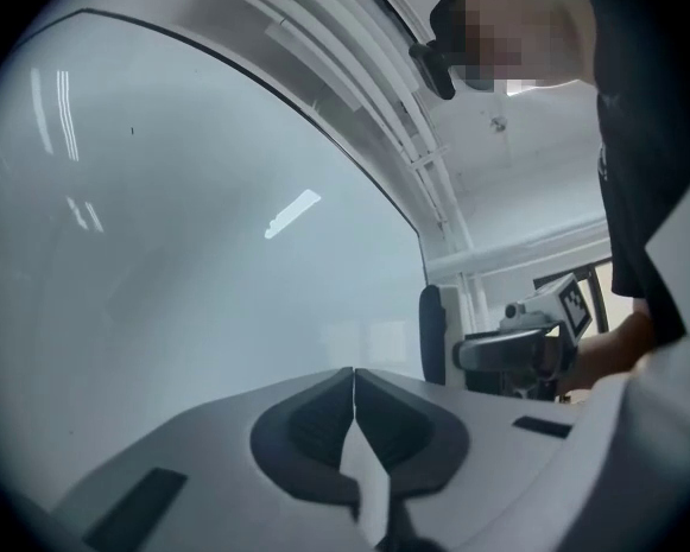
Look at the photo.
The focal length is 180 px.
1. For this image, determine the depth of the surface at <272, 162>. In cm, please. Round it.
Estimated at 22 cm.
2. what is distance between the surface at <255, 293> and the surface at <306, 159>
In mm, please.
Just about 247 mm.
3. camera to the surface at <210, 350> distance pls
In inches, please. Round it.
Close to 5 in.
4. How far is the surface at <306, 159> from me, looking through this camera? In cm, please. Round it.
It's about 28 cm away.
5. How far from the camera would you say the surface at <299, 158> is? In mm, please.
I'd estimate 267 mm.
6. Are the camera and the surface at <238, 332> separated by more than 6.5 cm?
yes
